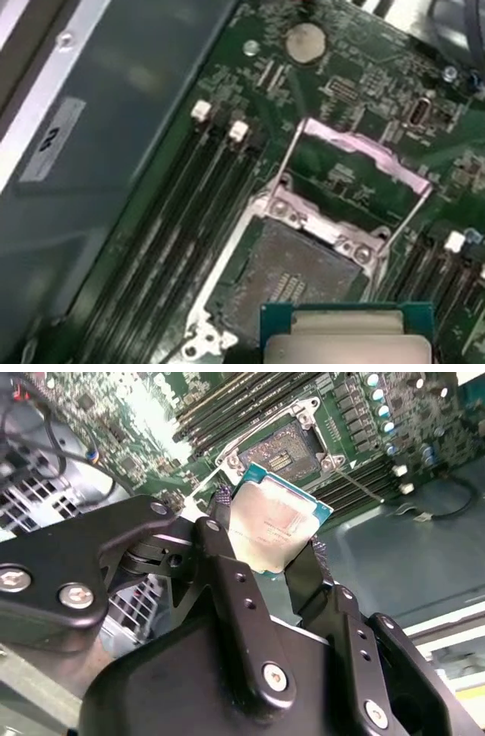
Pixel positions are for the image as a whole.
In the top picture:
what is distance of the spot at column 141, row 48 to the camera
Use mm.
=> It's 227 mm away.
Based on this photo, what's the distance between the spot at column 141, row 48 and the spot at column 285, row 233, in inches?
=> They're about 4.7 in apart.
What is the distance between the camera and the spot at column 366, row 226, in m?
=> That's 0.298 m.
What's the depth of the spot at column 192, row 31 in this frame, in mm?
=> That's 268 mm.
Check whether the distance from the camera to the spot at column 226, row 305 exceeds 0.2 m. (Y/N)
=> Y.
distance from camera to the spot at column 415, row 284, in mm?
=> 292 mm, roughly.
